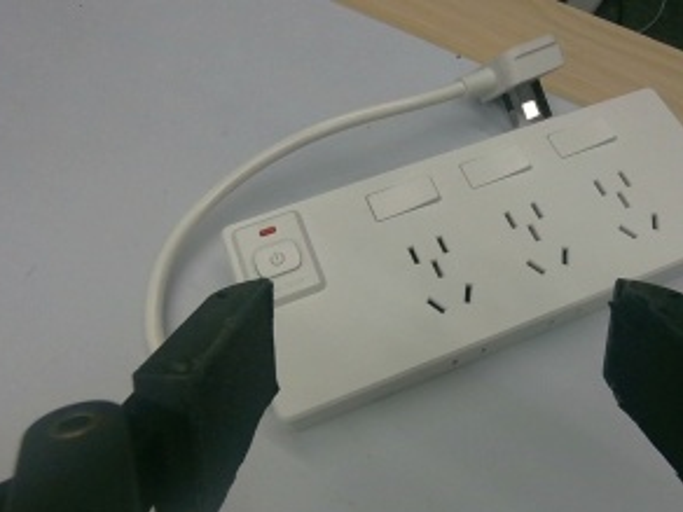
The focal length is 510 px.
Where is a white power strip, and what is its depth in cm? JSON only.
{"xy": [468, 248], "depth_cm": 20.9}
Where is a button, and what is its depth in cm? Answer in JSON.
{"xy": [277, 258], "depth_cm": 20.4}
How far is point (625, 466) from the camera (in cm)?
19.6
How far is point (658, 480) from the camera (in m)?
0.194
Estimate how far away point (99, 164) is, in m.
0.251
